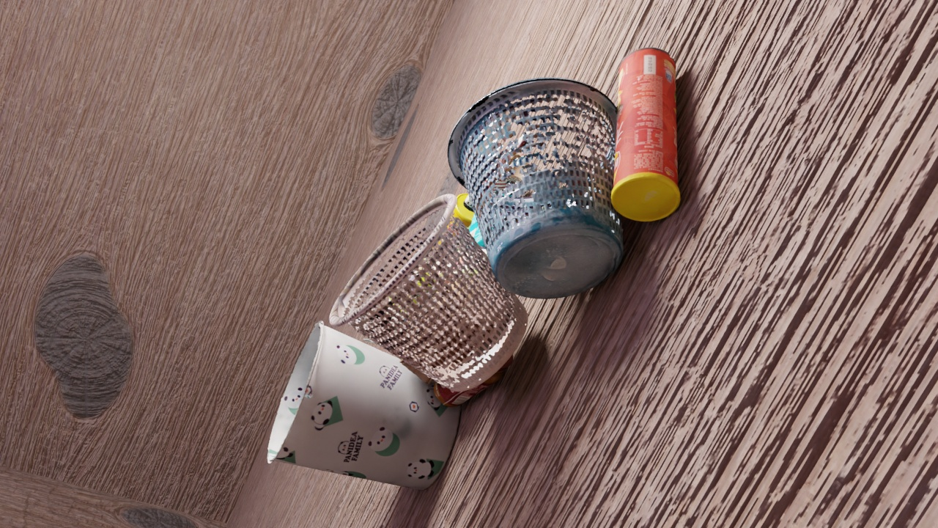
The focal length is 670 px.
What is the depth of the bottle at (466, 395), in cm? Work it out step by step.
Opposite edges: (433, 390), (511, 363)
True size ≈ 12.3 cm
Size in pixels = √((511 - 433)² + (390 - 363)²) = 83 px
Depth = focal length × true size / size in pixels = 670 × 12.3 / 83 = 99.3 cm
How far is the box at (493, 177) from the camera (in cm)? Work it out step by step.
Opposite edges: (461, 167), (529, 167)
True size ≈ 12.4 cm
Size in pixels = 529 - 461 = 68 px
Depth = focal length × true size / size in pixels = 670 × 12.4 / 68 = 122.2 cm
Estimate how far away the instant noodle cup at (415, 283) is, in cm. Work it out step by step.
Opposite edges: (425, 267), (410, 305)
True size ≈ 8.4 cm
Size in pixels = √((425 - 410)² + (305 - 267)²) = 41 px
Depth = focal length × true size / size in pixels = 670 × 8.4 / 41 = 137.3 cm
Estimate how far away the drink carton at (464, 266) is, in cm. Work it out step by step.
Opposite edges: (425, 262), (492, 271)
True size ≈ 11.7 cm
Size in pixels = √((492 - 425)² + (271 - 262)²) = 68 px
Depth = focal length × true size / size in pixels = 670 × 11.7 / 68 = 115.3 cm
